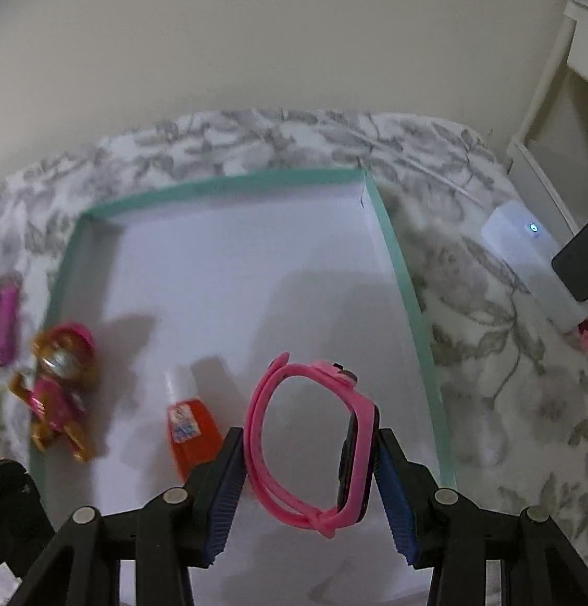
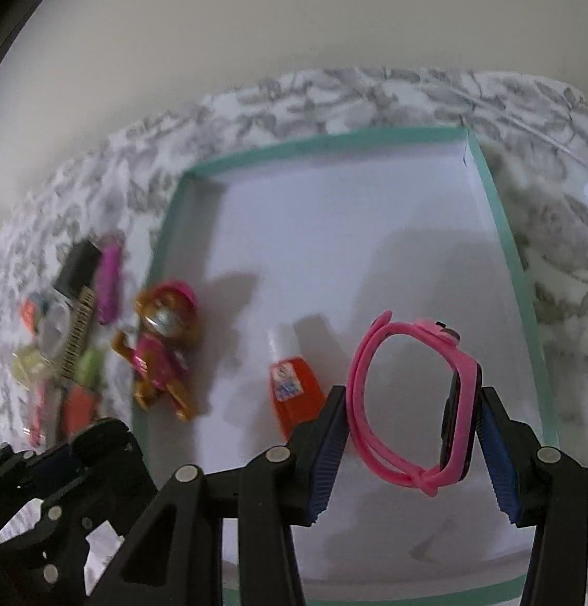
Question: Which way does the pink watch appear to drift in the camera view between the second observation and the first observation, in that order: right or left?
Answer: left

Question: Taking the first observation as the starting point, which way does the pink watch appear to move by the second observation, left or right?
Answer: right

